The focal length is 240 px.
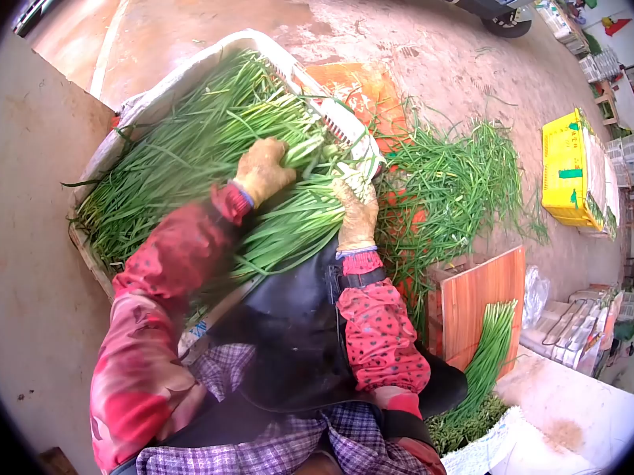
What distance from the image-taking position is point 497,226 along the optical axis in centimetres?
95.5

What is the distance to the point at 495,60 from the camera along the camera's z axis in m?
0.925

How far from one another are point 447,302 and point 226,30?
1320mm

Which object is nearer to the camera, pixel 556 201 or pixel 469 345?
pixel 469 345

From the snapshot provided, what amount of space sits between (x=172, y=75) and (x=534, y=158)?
1.762 meters

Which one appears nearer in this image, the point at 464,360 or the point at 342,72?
the point at 464,360

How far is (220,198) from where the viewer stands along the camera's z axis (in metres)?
0.317

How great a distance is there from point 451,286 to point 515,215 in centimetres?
83.2

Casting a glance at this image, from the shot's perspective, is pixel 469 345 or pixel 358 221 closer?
pixel 358 221

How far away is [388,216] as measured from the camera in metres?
0.818

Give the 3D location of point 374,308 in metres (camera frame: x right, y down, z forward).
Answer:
(0.084, 0.105, 0.340)

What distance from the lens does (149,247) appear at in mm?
267

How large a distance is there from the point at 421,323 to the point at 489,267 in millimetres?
401

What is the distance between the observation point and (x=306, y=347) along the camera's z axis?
417 millimetres

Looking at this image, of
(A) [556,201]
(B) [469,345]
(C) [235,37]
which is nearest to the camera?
(C) [235,37]

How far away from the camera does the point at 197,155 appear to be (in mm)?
420

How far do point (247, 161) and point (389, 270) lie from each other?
0.649 m

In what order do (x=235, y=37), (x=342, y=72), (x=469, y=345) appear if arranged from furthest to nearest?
(x=342, y=72) → (x=469, y=345) → (x=235, y=37)

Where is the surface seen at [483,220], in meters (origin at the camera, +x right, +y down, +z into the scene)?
(0.754, -0.067, 0.913)

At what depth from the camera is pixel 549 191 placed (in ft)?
3.038

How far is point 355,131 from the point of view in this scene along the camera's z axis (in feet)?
1.459

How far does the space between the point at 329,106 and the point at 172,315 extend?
0.468 m

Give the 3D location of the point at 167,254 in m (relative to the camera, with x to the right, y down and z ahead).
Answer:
(-0.194, 0.024, 0.273)
